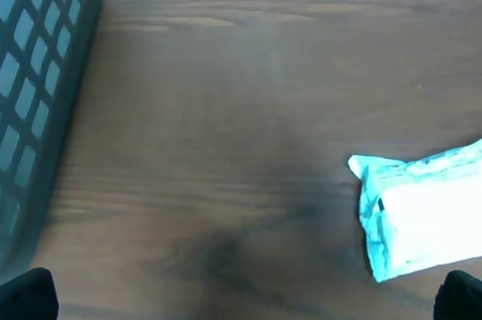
Is the wipes pack @ (462, 206) positioned to the left or right of the gripper in this frame? Answer: Right.
